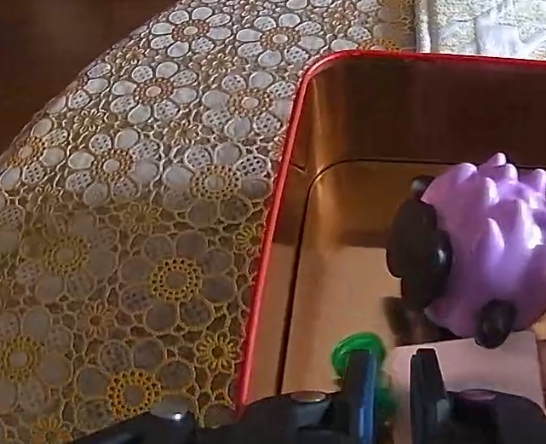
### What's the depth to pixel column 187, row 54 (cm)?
Roughly 30.9cm

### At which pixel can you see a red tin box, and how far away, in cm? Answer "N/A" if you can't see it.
column 482, row 68, 18.7cm

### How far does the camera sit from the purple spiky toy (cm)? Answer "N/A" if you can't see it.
Roughly 15.8cm

